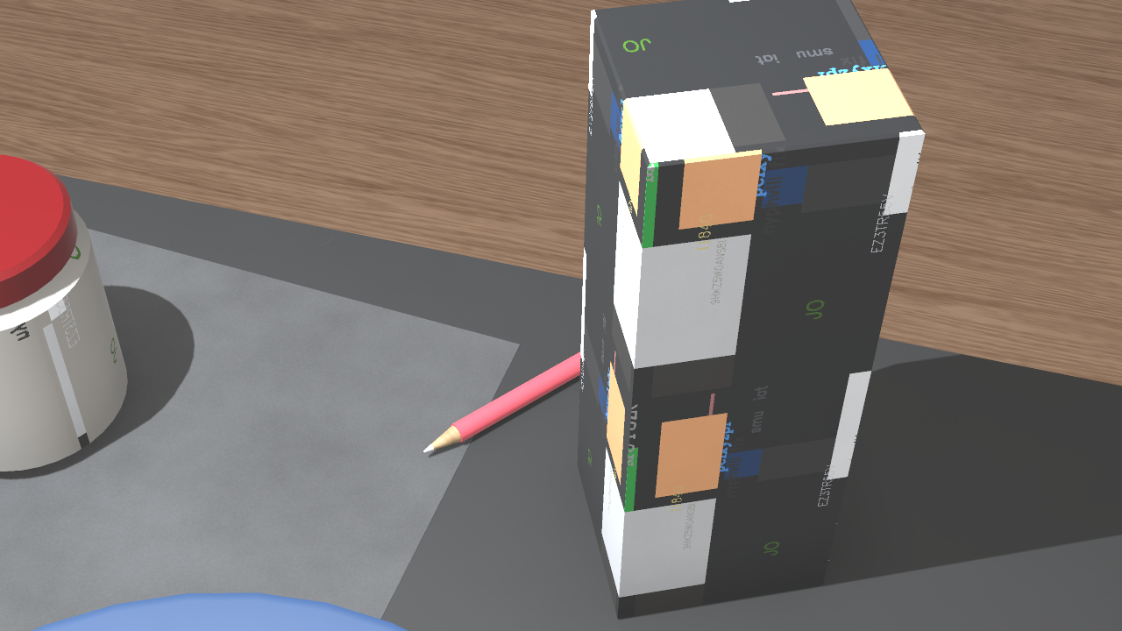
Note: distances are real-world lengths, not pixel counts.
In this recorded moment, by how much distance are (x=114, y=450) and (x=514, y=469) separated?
14.8 centimetres

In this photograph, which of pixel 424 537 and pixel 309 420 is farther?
pixel 309 420

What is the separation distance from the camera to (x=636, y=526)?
0.504 m

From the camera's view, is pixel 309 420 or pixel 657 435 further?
pixel 309 420

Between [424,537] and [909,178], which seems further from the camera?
[424,537]

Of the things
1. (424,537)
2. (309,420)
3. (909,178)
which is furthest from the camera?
(309,420)

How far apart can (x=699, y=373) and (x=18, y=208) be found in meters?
0.242

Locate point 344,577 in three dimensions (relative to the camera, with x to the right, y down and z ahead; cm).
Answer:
(-7.5, 9.0, 55.2)

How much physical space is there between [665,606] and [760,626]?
33 mm

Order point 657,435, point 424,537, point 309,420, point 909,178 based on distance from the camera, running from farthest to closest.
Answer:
1. point 309,420
2. point 424,537
3. point 657,435
4. point 909,178

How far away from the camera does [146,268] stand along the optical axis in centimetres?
65.5

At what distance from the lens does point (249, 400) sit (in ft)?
1.990

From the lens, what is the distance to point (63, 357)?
1.806 ft

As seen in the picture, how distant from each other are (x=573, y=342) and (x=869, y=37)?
228 millimetres

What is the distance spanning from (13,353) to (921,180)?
1.387 metres

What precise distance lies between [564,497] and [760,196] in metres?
0.198

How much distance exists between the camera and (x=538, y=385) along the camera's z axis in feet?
1.982

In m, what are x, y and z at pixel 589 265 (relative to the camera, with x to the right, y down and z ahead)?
(0.009, -0.016, 0.501)

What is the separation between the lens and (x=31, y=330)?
533 millimetres

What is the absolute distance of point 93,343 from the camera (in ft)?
1.848

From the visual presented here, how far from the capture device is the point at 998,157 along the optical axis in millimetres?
1813

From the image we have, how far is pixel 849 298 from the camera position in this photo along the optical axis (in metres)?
0.446

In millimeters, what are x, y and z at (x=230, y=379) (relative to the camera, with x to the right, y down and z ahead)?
(-127, 24, 614)
